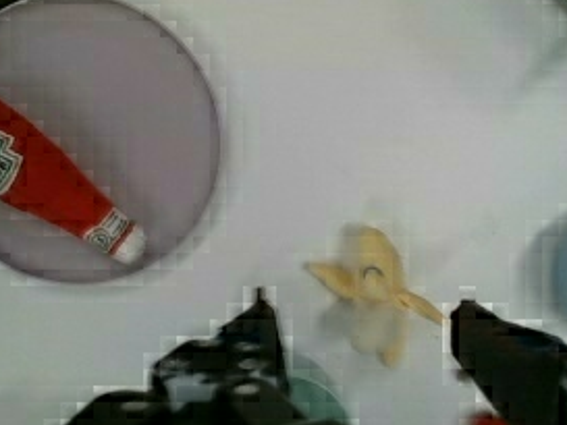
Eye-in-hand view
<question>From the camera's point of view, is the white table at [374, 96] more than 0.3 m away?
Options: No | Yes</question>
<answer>Yes</answer>
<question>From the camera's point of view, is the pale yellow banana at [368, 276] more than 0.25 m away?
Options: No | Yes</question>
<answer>Yes</answer>
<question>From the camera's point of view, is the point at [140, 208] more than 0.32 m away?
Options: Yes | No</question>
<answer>Yes</answer>
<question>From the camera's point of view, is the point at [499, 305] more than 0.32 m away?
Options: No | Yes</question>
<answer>Yes</answer>
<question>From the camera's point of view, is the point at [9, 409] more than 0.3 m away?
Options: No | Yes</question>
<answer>Yes</answer>
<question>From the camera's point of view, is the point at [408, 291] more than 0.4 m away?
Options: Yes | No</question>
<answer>Yes</answer>
